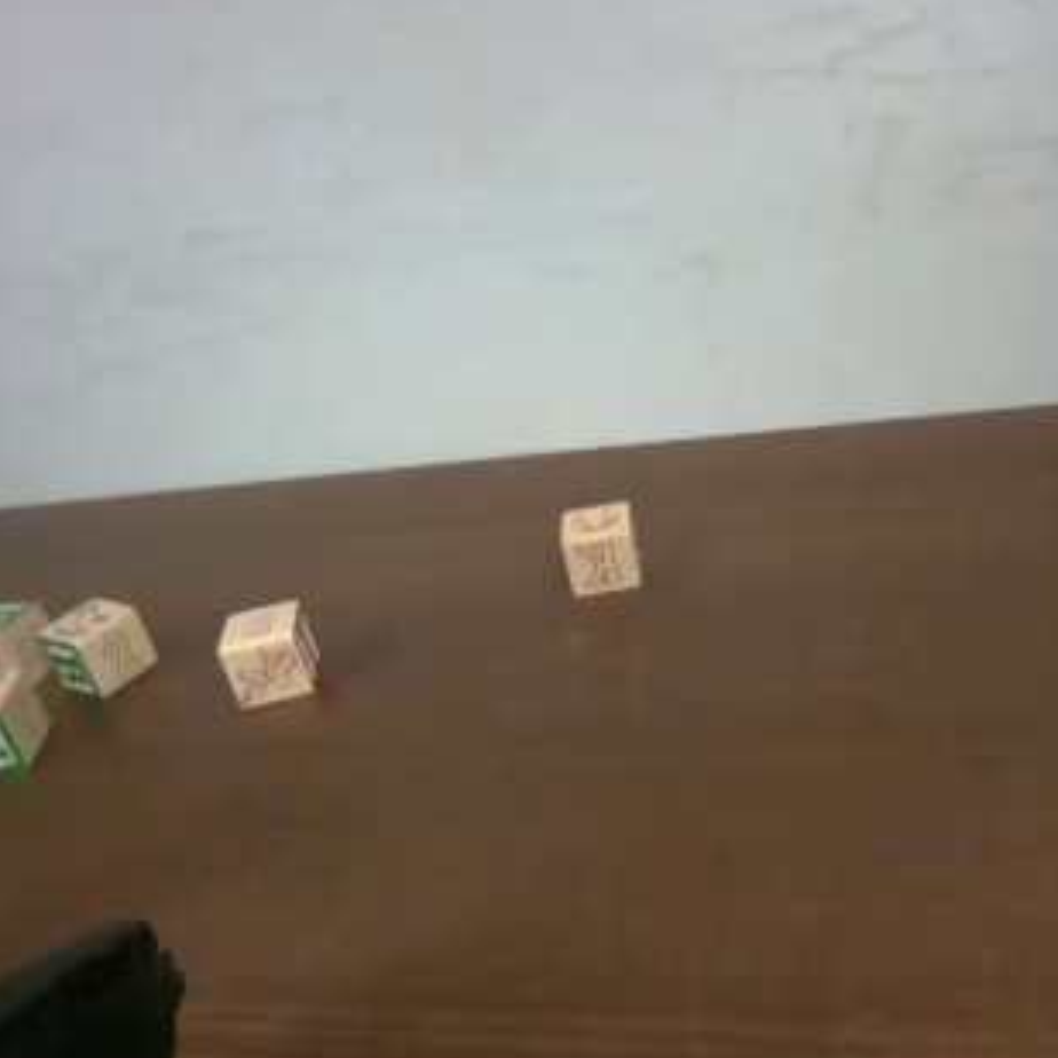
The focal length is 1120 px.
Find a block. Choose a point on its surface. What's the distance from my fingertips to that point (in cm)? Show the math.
Where the fingertips would meet: at (695, 982), depth ≈ 9.5 cm
Block: at (101, 647), depth ≈ 47.7 cm
Ahead = object depth - fingertip depth = 47.7 - 9.5 = 38.2 cm
Right of the fingertips ≈ -25.7 cm
Down from the fingertips ≈ -0.3 cm
Straight-line distance = sqrt(ahead^2 + right^2 + down^2) = sqrt(38.2^2 + (-25.7)^2 + (-0.3)^2) = 46.0 cm
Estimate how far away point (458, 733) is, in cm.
42.3
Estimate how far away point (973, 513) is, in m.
0.512
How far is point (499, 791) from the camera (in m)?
0.391
